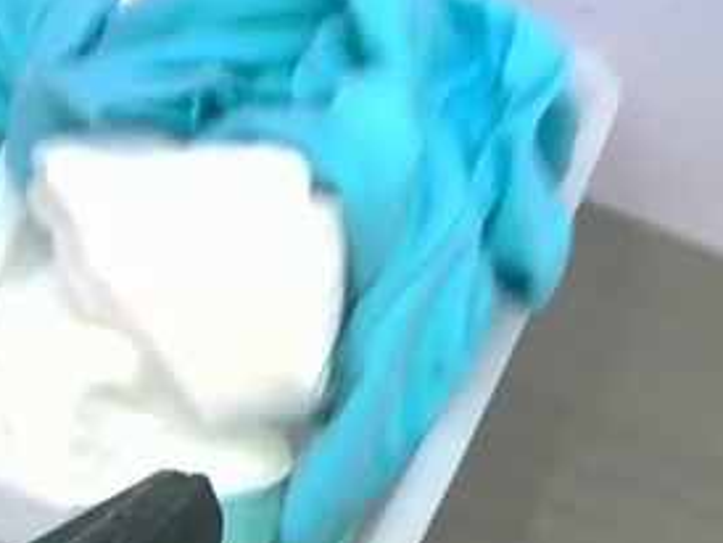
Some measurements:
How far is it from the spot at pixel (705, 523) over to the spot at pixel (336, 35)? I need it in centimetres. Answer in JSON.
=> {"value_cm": 27}
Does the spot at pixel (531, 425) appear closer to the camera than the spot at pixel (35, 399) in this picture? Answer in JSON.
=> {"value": false}
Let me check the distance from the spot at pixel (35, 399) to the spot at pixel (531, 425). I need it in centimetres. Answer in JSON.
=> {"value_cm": 23}
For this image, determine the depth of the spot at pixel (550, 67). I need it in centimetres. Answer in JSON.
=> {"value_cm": 35}
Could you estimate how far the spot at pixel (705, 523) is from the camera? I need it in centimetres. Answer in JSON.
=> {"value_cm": 44}
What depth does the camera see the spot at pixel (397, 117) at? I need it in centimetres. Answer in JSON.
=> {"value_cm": 30}
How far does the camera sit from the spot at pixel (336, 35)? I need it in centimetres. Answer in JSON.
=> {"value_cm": 33}
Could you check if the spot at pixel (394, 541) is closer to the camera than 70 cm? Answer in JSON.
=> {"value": true}
